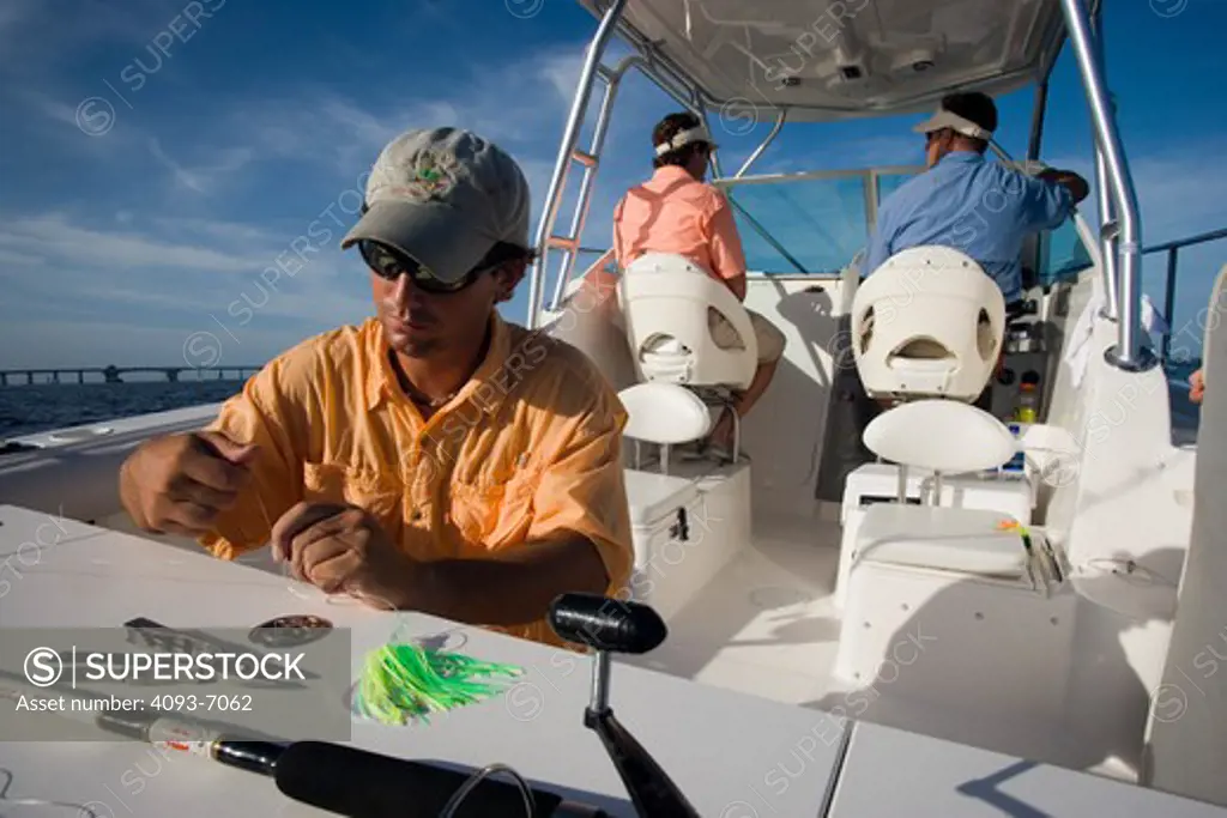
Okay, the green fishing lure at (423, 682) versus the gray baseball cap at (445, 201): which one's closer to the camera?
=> The green fishing lure.
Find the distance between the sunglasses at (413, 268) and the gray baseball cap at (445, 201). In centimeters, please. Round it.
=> 8 cm.
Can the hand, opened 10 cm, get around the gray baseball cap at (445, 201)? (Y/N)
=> N.
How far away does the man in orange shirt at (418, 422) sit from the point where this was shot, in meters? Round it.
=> 1.05 m.
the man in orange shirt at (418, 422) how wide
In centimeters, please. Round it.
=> 46 cm.
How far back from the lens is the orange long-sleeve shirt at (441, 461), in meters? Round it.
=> 1.05 m.
